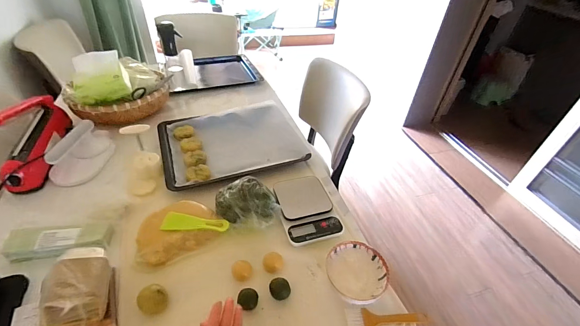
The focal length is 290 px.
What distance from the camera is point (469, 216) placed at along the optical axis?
1.65m

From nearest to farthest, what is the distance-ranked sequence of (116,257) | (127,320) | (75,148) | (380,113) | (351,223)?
(127,320) < (116,257) < (351,223) < (75,148) < (380,113)

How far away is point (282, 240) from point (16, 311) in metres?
0.47

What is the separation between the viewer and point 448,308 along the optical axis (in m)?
1.26

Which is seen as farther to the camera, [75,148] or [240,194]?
[75,148]

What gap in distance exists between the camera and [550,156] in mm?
1593

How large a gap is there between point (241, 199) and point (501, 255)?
60.13 inches

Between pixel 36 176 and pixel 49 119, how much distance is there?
0.637 ft

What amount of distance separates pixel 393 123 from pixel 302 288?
2.04 m

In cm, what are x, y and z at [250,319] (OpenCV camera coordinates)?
(-7.0, 27.6, 50.4)

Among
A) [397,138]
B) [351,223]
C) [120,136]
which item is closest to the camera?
[351,223]

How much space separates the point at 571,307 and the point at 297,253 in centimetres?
151.4

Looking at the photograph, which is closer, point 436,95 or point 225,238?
point 225,238

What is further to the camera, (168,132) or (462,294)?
(462,294)

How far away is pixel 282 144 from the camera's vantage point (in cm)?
85.7

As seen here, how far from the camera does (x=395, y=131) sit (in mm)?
2255

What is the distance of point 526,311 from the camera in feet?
4.22

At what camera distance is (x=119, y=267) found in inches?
22.03

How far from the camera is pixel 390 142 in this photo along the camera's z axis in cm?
215.8

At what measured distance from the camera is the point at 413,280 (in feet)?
4.44

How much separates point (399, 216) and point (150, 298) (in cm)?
144.0

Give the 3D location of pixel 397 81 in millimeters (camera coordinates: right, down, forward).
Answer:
(866, -657, 2301)

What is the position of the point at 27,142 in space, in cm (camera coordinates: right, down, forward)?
(-65.2, -5.2, 71.1)
